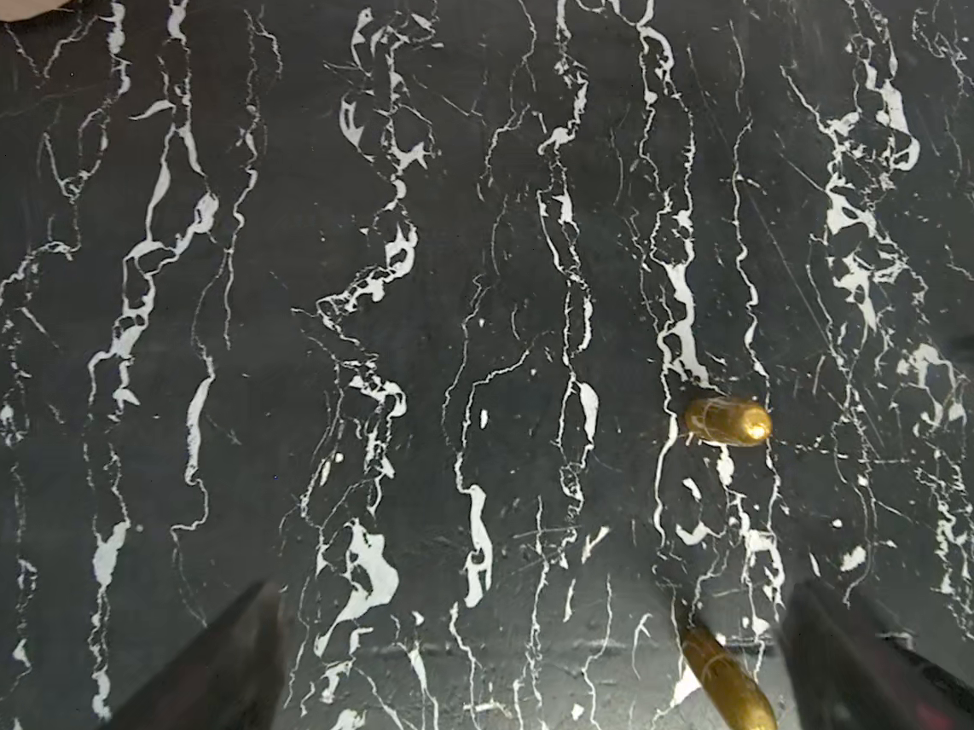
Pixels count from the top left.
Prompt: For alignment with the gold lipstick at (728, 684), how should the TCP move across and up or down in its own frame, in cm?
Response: Right: 7.4 cm, down: 14.5 cm

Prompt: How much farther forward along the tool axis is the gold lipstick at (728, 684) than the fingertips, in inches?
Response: 2.9 in

